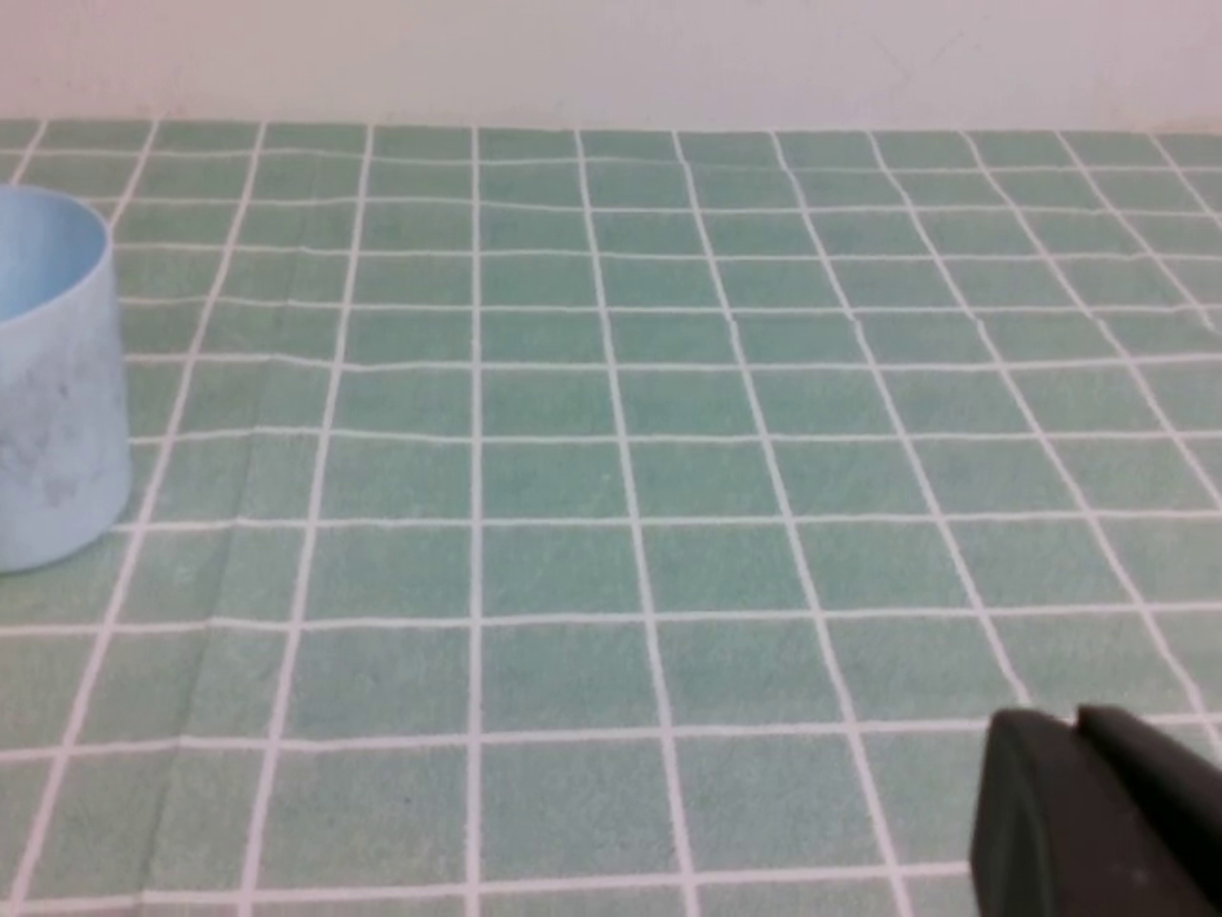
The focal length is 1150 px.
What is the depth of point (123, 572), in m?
0.331
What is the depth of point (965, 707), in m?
0.319
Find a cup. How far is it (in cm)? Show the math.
Location: (56, 383)
Endpoints: (65, 195), (65, 556)
Span in pixels = 556 - 195 = 361 px
Physical span ≈ 10.4 cm
Depth = focal length × physical span / span in pixels = 1150 × 10.4 / 361 = 33.1 cm
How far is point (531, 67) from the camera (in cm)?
57.5
